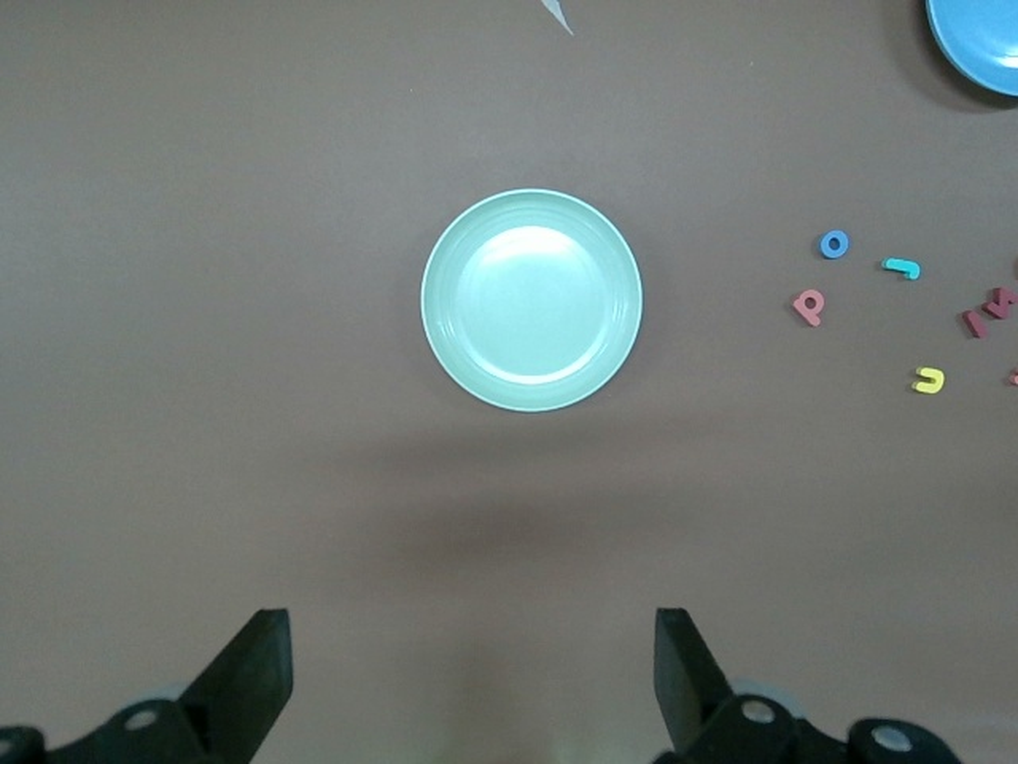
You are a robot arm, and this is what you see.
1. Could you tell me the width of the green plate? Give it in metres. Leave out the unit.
0.196
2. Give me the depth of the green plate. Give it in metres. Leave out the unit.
0.568
